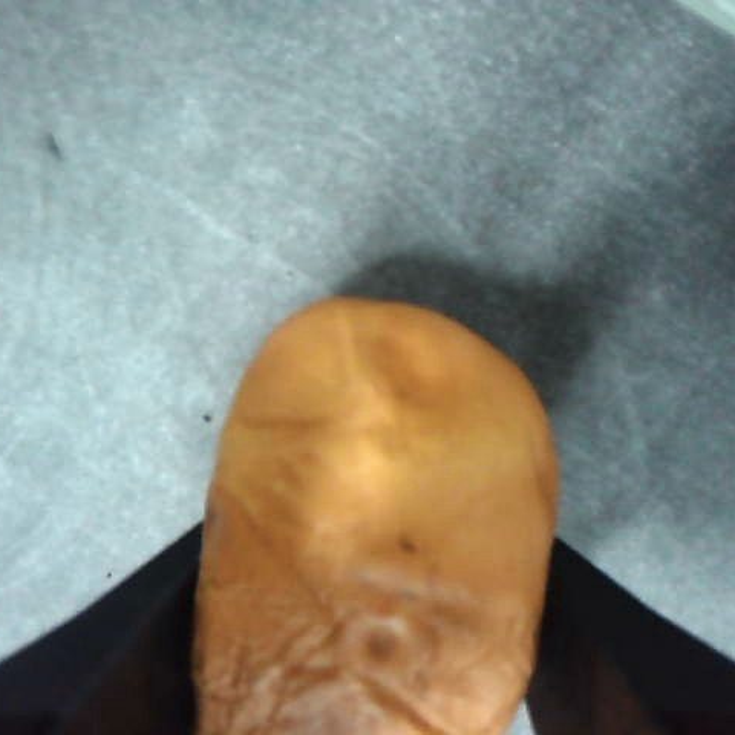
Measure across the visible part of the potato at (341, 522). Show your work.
Actual size ≈ 4.5 cm
Edge pixels: (208, 508), (552, 545)
Apparent size = √((552 − 208)² + (545 − 508)²) = 346 px
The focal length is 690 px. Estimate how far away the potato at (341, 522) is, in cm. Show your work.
Depth = focal length × actual size ÷ apparent size = 690 × 4.5 ÷ 346 = 9.0 cm
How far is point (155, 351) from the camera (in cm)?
13.1
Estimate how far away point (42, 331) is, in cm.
13.4
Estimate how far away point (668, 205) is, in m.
0.109
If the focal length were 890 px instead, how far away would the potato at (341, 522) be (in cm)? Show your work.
Depth = focal length × actual size ÷ apparent size = 890 × 4.5 ÷ 346 = 11.6 cm
